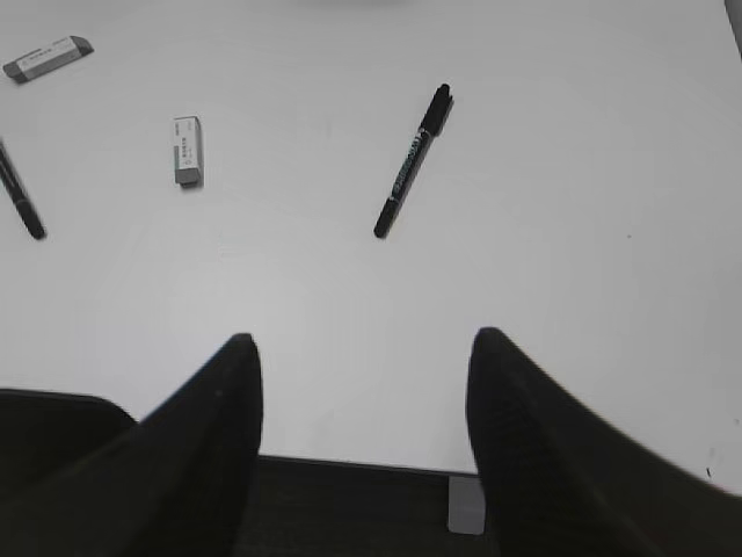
In order to be centred horizontally, the eraser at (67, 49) would have to be shifted to the right.
Toward the eraser at (67, 49), the pen at (431, 124) needs a camera-frame move of 0.27 meters to the left, 0.06 meters up and 0.03 meters forward.
